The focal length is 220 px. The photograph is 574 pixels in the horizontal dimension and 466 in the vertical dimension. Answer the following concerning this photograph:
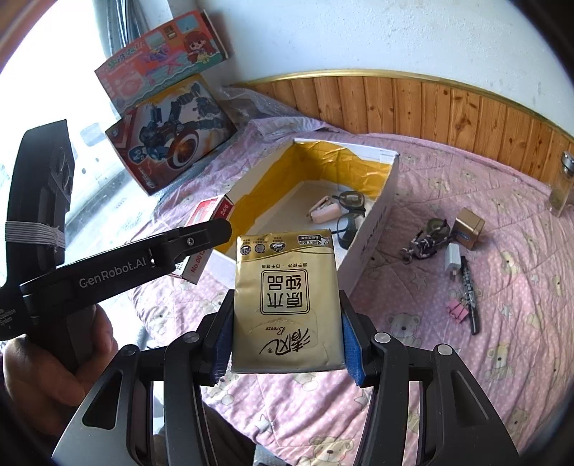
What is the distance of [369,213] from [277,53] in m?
0.74

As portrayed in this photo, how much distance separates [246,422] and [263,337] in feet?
0.74

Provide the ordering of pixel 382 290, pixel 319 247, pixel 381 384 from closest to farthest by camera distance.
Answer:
pixel 381 384 → pixel 319 247 → pixel 382 290

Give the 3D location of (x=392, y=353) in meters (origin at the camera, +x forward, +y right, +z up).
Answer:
(0.065, 0.039, -0.041)

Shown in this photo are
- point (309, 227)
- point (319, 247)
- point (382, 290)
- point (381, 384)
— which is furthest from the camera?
point (309, 227)

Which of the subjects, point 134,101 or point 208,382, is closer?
point 208,382

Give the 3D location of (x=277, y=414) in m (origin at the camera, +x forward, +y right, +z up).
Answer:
(0.208, -0.008, -0.217)

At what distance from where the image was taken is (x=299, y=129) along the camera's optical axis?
740 millimetres

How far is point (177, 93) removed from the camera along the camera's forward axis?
64.1cm

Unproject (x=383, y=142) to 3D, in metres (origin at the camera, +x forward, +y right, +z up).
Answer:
(0.592, 0.307, 0.294)

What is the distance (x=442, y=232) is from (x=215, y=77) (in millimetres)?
1022

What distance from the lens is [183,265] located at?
0.450 ft

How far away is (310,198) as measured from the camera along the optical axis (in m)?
0.47

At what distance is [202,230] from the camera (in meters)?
0.13

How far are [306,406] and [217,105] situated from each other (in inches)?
37.81

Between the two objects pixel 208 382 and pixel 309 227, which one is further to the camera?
pixel 309 227

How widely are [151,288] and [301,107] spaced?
2.502ft

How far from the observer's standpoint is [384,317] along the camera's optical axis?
0.27 metres

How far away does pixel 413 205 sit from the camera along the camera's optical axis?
0.39 metres

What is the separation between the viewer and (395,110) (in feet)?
1.76

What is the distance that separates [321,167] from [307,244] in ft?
1.24

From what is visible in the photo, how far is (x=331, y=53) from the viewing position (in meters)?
0.51
